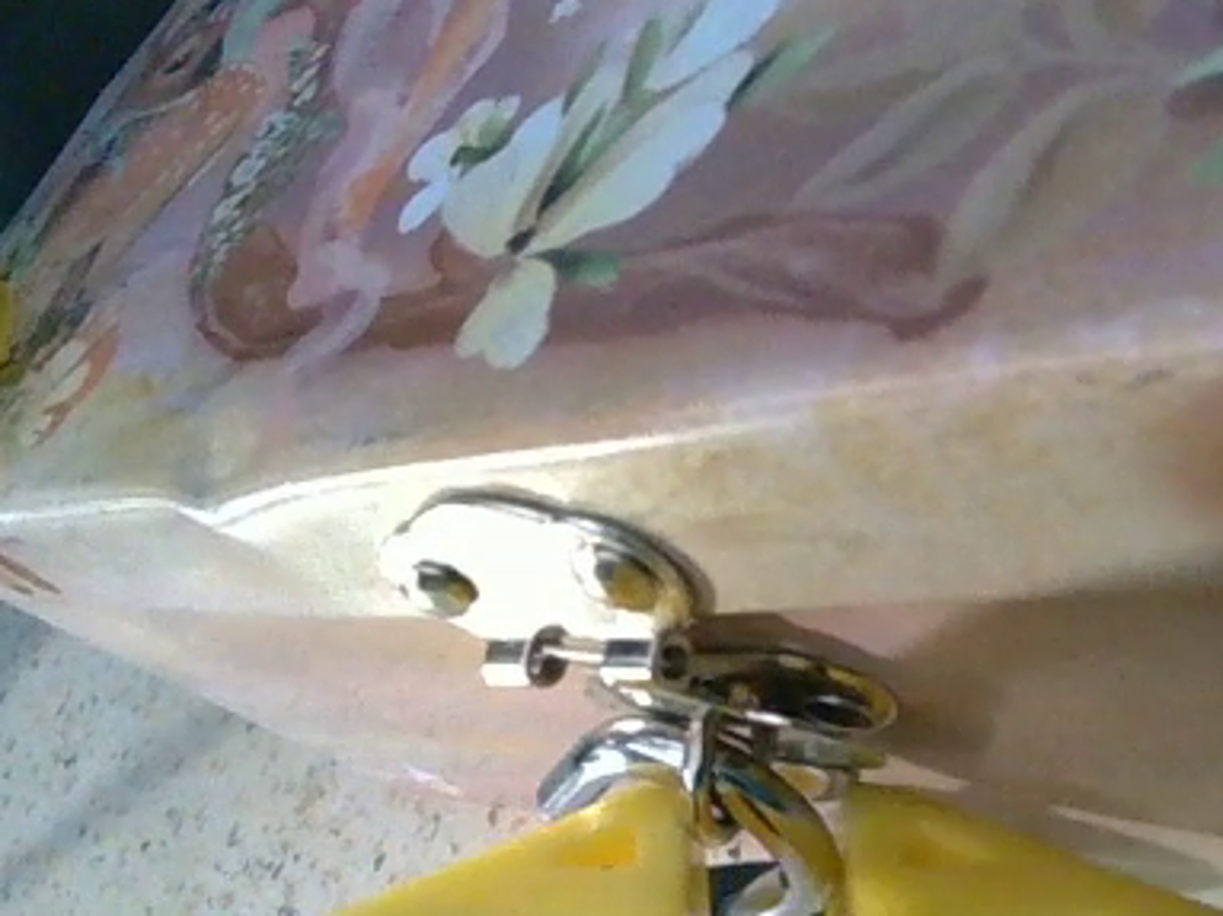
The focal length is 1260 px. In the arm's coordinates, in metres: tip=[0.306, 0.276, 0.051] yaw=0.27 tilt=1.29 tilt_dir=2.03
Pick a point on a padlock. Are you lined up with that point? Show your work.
Padlock: pixel (742, 722)
Spot straight below the gripper: (764, 850)
Error right in the image ≈ 0.008 m
Error up in the image ≈ 0.001 m
Image right, in the arm's axes = (cos(yaw), sin(yaw)) = (cos(0.27), sin(0.27)) = (0.964, 0.267)
Image up, in the arm's axes = (-sin(yaw), cos(yaw)) = (-0.267, 0.964)
Move = error right · image right + error up · image up = 0.008 · (0.964, 0.267) + 0.001 · (-0.267, 0.964) = (0.007, 0.003) m
Target = tip + move = (0.306, 0.276) + (0.007, 0.003) = (0.313, 0.279) m
Length of the move = √(0.007² + 0.003²) = 0.008 m
Lined up (within 0.02 m)? 0.008 < 0.02, so yes
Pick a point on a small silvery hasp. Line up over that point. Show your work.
Small silvery hasp: pixel (518, 560)
Spot straight below the gripper: (764, 850)
Error right in the image ≈ 0.007 m, after correcting for the viewing angle (in raw pixels, the point is left of the landing spot)
Error up in the image ≈ 0.002 m
Image right, in the arm's axes = (cos(yaw), sin(yaw)) = (cos(0.27), sin(0.27)) = (0.964, 0.267)
Image up, in the arm's axes = (-sin(yaw), cos(yaw)) = (-0.267, 0.964)
Move = error right · image right + error up · image up = 0.007 · (0.964, 0.267) + 0.002 · (-0.267, 0.964) = (0.006, 0.004) m
Target = tip + move = (0.306, 0.276) + (0.006, 0.004) = (0.312, 0.280) m
Length of the move = √(0.006² + 0.004²) = 0.007 m
Lined up already (within 0.02 m)? 0.007 < 0.02, so yes
